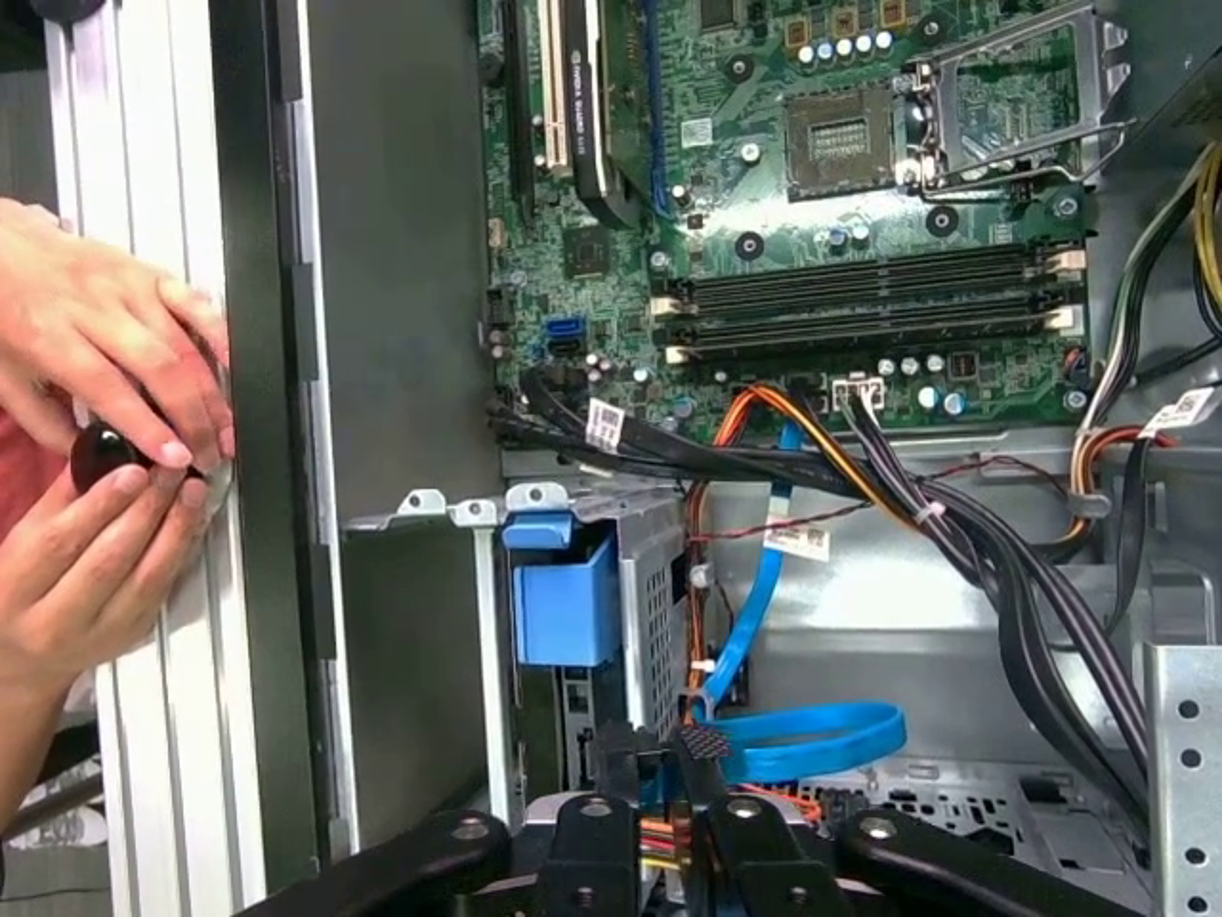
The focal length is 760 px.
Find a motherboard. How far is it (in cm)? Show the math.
Location: (732, 201)
Endpoints: (489, 219), (1089, 219)
Apparent span = 1089 - 489 = 600 px
Real span: about 24.5 cm
Distance = focal length * real span / apparent span = 760 * 24.5 / 600 = 31.0 cm
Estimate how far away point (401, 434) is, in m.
0.258
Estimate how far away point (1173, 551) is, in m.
0.219
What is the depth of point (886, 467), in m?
0.254
